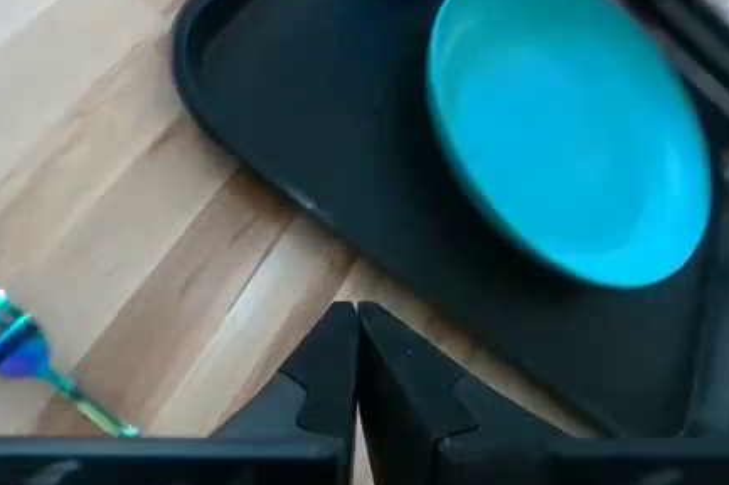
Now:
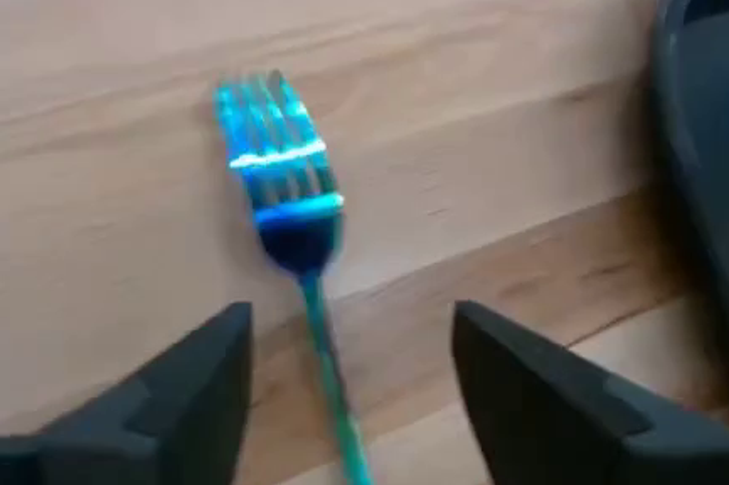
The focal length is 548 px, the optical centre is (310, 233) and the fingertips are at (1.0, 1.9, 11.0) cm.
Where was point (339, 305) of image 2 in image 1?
[80, 366]
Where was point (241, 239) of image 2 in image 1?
out of view
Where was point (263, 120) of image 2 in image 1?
out of view
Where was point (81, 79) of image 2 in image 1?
out of view
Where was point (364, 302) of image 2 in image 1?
[98, 351]
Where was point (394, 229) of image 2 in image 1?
[89, 299]
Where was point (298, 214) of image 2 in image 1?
[5, 341]
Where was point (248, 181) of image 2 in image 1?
out of view
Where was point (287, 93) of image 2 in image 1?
out of view
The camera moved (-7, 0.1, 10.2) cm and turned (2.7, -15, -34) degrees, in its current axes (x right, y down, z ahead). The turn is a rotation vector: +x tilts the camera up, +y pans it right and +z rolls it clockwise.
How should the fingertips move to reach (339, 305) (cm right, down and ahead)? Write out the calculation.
Match in image 1: (80, 366)
Lens distortion: small
Without the rotation = (80, 366) rotated by (-2.7, 15, 34) degrees = (188, 279)
Disparity in x = 188 − 339 = -151 px
Pixels from centre = 188 − 310 = -122 px
Depth = (focal length × move right − pixels from centre × move ahead) ÷ disparity = (548 × (-7) − (-122) × 10.2) ÷ (-151) = (-3836 − (-1244.4)) ÷ (-151) = -2591.6 ÷ (-151) = 17.2 cm
Right of the camera = (x − centre x) × depth ÷ focal length = (339 − 310) × 17.2 ÷ 548 = 0.9 cm
Down from the camera = (y − centre y) × depth ÷ focal length = (305 − 233) × 17.2 ÷ 548 = 2.3 cm
From the fingertips = (right, down, depth) − fingertips = (0.9, 2.3, 17.2) − (1.0, 1.9, 11.0) = (-0.1, 0.4, 6.2) cm
If I closed now, would that point be between the fingertips? no
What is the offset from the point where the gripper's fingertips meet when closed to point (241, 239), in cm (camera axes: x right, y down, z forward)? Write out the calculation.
Match in image 1: out of view, so can't triangulate
Depth by eye ≈ 16.6 cm
Right of the camera = (x − centre x) × depth ÷ focal length = (241 − 310) × 16.6 ÷ 548 = -2.1 cm
Down from the camera = (y − centre y) × depth ÷ focal length = (239 − 233) × 16.6 ÷ 548 = 0.2 cm
From the fingertips = (right, down, depth) − fingertips = (-2.1, 0.2, 16.6) − (1.0, 1.9, 11.0) = (-3.1, -1.7, 5.6) cm
If I closed now, would that point be between the fingertips? no
